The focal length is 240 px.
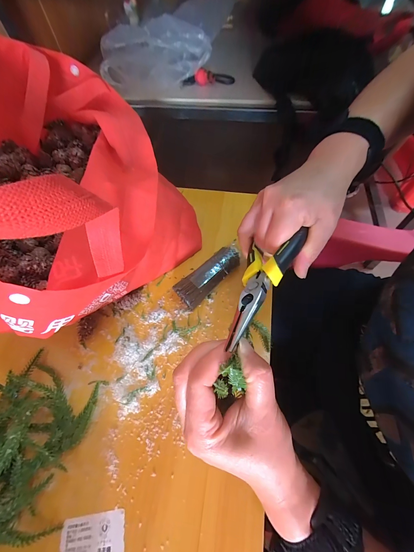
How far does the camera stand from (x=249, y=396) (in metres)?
0.162

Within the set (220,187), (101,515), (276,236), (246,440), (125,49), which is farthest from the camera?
(220,187)

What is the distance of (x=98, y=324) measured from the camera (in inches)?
12.97

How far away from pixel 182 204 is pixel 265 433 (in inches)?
12.14

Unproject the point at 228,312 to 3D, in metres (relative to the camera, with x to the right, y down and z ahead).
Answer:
(0.029, 0.050, 0.332)

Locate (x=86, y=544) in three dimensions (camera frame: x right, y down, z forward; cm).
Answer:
(-11.1, 24.8, 22.0)

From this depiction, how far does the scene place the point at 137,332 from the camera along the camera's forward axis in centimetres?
32.0

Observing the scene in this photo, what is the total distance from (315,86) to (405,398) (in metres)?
0.872

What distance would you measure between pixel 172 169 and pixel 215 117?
0.715 ft

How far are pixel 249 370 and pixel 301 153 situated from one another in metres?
0.625

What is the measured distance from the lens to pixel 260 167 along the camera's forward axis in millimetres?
643

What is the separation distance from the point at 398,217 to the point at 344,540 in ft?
4.272

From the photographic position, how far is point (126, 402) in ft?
0.901

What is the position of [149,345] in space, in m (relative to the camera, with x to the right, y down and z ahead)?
(-0.075, 0.090, 0.309)

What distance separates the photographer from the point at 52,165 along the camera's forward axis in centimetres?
36.0

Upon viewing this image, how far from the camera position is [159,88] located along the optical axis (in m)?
0.568

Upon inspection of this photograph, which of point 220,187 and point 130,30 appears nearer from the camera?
point 130,30

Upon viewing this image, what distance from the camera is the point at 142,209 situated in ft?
0.841

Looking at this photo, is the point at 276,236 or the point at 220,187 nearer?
the point at 276,236

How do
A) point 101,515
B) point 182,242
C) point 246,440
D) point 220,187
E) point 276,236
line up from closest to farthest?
point 246,440 → point 276,236 → point 101,515 → point 182,242 → point 220,187

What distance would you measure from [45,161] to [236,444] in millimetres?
431

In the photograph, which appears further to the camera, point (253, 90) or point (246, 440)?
point (253, 90)

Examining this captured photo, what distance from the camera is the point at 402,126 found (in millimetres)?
251
